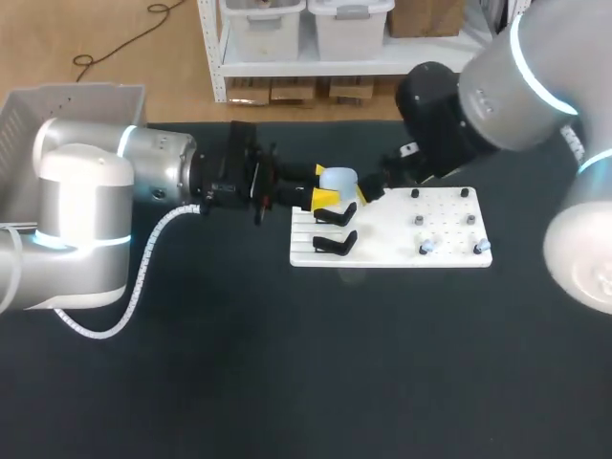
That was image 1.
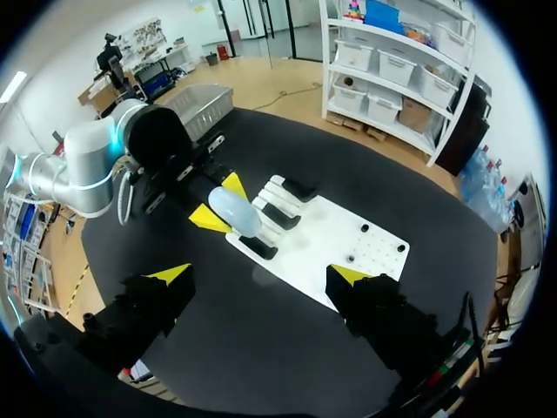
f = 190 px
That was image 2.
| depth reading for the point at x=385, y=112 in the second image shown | 1.147 meters |
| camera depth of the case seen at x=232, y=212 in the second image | 0.145 meters |
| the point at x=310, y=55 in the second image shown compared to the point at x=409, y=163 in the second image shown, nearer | the point at x=409, y=163 in the second image shown |
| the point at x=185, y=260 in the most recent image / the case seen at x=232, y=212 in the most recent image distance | 0.222 meters |
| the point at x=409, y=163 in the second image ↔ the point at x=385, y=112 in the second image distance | 0.475 meters |
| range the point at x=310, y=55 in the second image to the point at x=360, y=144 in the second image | 3.304 meters |
